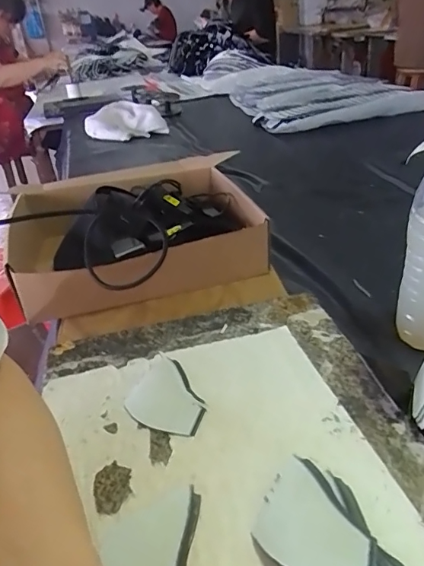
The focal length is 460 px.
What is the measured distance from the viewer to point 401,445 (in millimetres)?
357

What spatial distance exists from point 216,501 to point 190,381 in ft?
0.39

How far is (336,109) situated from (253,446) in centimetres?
117.4

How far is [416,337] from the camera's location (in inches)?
18.97

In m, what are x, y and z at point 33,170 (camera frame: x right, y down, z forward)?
(-0.950, -0.601, 2.436)

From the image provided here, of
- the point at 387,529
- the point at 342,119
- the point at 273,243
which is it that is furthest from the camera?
the point at 342,119

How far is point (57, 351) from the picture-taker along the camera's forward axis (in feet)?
1.61

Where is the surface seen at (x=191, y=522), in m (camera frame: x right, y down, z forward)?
(-0.014, 0.165, 0.322)

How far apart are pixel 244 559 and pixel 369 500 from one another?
0.10 m

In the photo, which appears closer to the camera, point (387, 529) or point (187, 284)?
point (387, 529)

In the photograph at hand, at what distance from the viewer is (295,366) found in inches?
17.42

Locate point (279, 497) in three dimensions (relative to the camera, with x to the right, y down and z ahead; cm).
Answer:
(4.8, 15.0, 32.5)

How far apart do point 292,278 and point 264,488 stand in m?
0.34

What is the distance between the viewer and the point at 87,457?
37.5 cm

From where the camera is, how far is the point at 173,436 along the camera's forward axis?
38.2 cm

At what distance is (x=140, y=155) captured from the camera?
4.232ft

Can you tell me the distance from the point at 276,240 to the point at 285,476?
16.97 inches

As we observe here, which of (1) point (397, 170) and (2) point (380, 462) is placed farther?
(1) point (397, 170)

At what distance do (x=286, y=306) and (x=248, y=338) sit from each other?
0.232ft

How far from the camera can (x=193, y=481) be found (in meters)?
0.35

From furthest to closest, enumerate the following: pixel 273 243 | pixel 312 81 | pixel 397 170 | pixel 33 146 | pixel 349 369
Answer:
1. pixel 33 146
2. pixel 312 81
3. pixel 397 170
4. pixel 273 243
5. pixel 349 369

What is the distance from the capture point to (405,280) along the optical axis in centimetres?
47.0

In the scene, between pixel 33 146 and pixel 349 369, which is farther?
pixel 33 146
